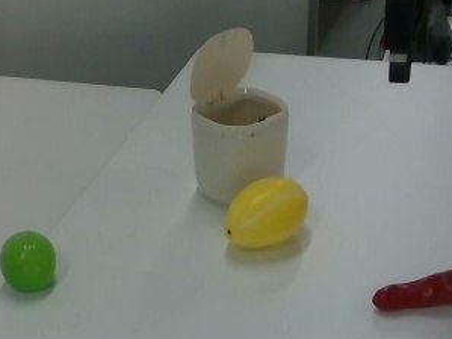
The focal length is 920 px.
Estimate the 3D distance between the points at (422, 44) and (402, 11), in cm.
13.8
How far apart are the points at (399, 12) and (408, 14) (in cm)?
1.6
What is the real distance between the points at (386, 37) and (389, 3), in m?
0.033
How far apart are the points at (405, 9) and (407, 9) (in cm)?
0.1
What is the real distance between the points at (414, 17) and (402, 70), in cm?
5.4
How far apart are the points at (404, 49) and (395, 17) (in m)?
0.033
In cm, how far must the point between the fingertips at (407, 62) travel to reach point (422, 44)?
4.5
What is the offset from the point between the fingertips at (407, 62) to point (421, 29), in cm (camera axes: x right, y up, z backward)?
2.0, 4.1, -1.6
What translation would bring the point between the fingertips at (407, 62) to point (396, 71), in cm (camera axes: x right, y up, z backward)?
-2.4, -2.1, 4.6
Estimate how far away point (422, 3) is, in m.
0.942
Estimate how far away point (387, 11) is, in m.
0.920
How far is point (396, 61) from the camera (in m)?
0.961
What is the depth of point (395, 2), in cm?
91.3
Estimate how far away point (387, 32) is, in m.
0.930
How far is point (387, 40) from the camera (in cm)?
93.4
